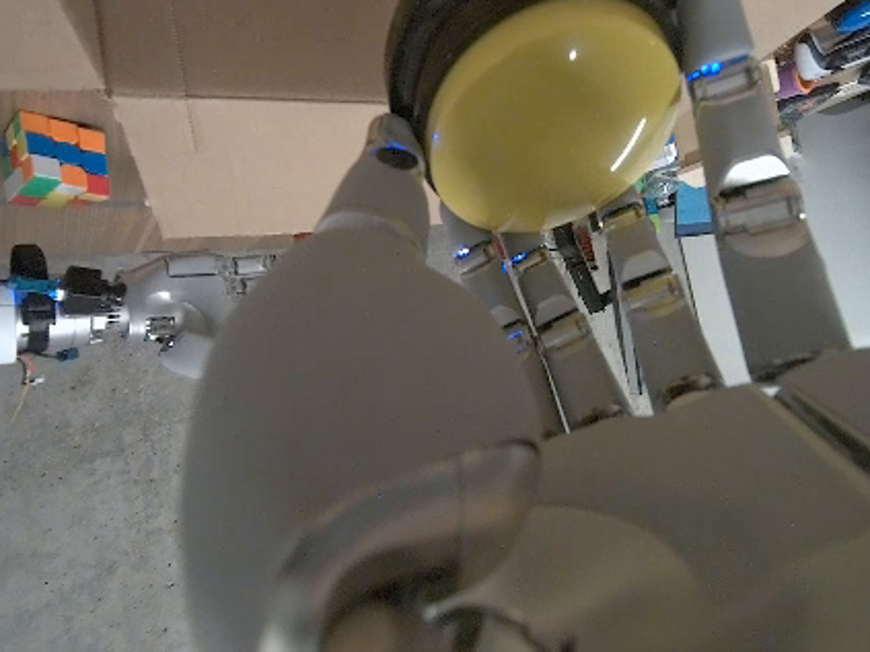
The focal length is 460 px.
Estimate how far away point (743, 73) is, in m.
0.104
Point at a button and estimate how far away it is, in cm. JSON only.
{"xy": [531, 64], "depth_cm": 10.3}
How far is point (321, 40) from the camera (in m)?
0.270
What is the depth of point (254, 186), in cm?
31.7
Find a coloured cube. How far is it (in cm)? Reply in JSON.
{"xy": [56, 157], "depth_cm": 39.8}
